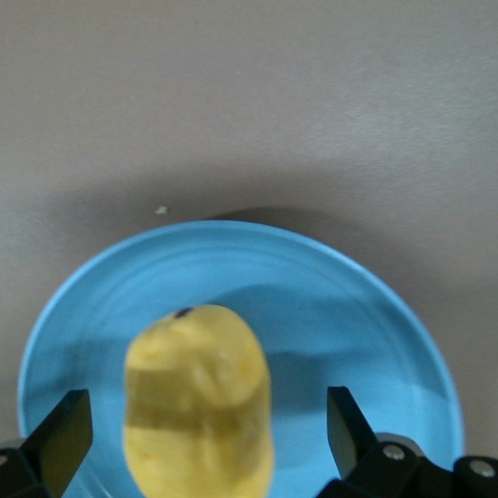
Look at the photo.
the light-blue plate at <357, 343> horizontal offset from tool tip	right 6 centimeters
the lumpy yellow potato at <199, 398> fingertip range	2 centimeters
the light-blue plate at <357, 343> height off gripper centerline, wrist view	up 2 centimeters
